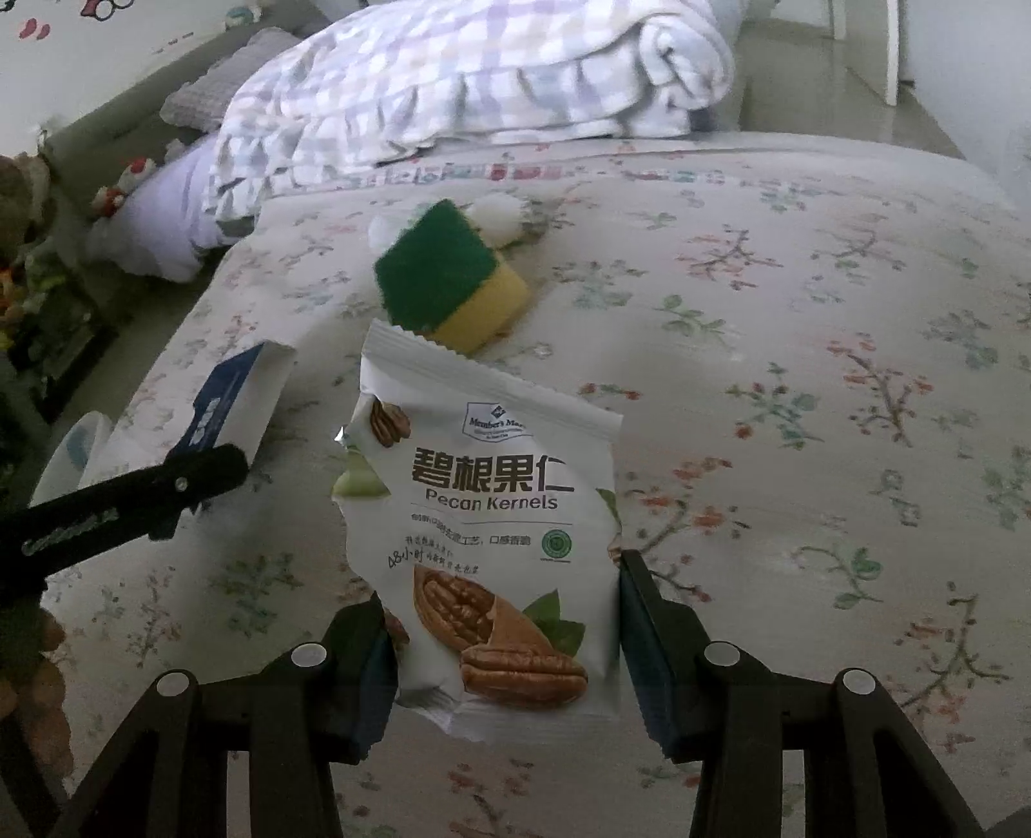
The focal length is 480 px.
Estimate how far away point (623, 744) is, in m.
0.12
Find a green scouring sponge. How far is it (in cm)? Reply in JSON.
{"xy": [449, 289], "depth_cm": 20.7}
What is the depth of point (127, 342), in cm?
118.8
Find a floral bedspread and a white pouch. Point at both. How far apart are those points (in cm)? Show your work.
Floral bedspread: pixel (803, 330), depth ≈ 18.9 cm
White pouch: pixel (474, 496), depth ≈ 9.2 cm
Offset in the image plane ≈ 15.1 cm
Depth offset = 18.9 - 9.2 = 9.7 cm
Straight-line distance = sqrt(offset in the image plane^2 + depth offset^2) = sqrt(15.1^2 + 9.7^2) = 17.9 cm
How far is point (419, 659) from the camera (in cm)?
7.6
